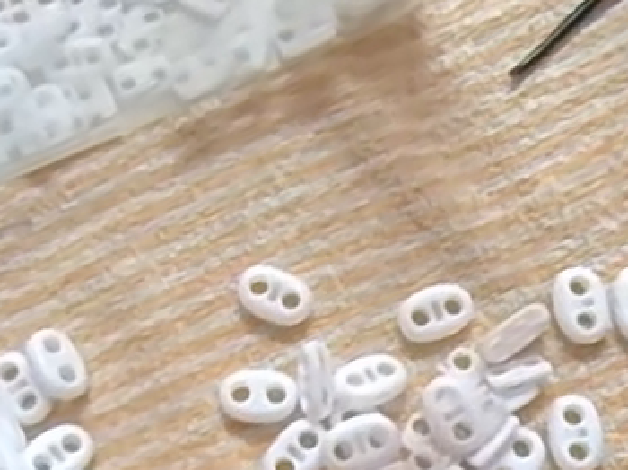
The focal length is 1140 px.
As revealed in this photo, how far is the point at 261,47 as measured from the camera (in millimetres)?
347

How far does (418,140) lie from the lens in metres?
0.355

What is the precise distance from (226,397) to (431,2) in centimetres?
14.4

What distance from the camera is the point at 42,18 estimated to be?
0.364 meters

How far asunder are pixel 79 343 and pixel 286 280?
0.209 feet

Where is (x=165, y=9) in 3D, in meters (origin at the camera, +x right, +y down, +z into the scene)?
(-0.048, -0.072, 0.368)

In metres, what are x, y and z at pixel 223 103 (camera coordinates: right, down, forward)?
(-0.029, -0.041, 0.359)

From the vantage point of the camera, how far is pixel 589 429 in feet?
1.057

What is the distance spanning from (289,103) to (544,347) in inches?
4.26

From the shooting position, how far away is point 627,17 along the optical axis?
368mm

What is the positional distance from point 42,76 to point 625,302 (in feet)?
0.623

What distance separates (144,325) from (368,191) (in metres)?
0.080

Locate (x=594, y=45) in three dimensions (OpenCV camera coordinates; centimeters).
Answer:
(8.9, -6.0, 36.6)

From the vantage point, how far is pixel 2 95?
35.1 cm

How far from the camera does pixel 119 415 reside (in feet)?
1.076

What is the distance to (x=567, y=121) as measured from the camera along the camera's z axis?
1.175 feet

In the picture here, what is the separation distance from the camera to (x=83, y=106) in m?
0.352
